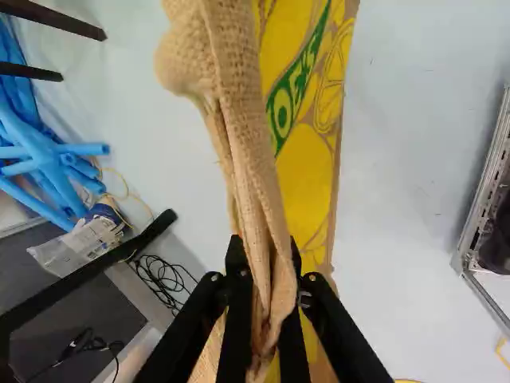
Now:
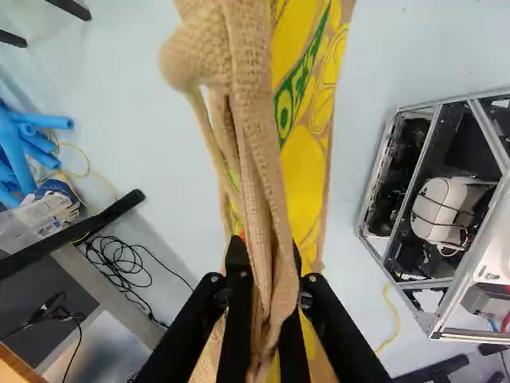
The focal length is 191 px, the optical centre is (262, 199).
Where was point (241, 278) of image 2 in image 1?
on the gripper
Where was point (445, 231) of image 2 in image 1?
out of view
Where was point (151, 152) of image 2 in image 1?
[177, 170]
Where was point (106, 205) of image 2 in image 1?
[145, 225]
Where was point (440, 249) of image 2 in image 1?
out of view
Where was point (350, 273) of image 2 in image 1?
[442, 318]
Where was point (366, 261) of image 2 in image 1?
[469, 303]
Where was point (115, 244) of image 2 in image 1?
[158, 263]
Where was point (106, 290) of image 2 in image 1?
[154, 307]
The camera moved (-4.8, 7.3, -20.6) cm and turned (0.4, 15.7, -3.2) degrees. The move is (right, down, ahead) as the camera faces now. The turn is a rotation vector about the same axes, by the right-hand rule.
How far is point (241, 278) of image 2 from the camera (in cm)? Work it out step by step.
In image 1: it moves with the camera, so can't triangulate
Depth by eye ~ 12.4 cm
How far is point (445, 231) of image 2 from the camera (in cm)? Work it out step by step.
In image 1: out of view, so can't triangulate
Depth by eye ~ 45.5 cm
